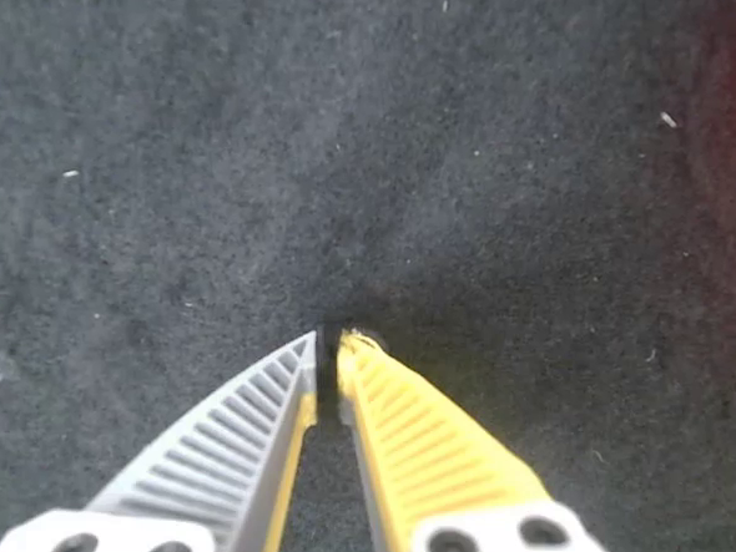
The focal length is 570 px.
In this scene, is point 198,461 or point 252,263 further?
point 252,263

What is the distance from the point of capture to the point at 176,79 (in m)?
0.11

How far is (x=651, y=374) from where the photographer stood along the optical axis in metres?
0.14

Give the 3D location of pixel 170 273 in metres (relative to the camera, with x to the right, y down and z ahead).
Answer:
(-0.043, -0.001, 0.122)

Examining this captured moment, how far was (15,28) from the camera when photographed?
0.345ft

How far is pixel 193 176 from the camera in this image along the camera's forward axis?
116mm

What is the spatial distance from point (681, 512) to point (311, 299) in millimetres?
110

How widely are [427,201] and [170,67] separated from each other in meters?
0.06

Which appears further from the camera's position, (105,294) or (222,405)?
(105,294)

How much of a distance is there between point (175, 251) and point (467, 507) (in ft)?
0.26

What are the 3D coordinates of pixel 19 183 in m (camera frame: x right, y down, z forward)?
(-0.072, -0.019, 0.115)

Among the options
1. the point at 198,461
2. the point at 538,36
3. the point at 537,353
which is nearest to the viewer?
the point at 198,461

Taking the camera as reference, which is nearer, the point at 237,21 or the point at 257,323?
the point at 237,21

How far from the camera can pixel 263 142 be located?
11.4cm

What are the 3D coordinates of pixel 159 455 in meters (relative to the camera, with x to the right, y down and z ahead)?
(-0.033, 0.028, 0.089)

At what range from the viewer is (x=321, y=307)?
126mm

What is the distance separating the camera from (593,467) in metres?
0.14

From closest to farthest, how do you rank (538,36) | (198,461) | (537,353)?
(198,461)
(538,36)
(537,353)

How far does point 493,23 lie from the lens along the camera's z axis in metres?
0.11

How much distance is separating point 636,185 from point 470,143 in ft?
0.12

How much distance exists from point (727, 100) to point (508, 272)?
54 millimetres

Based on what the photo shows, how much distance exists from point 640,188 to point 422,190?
4.5cm

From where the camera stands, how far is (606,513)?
148mm
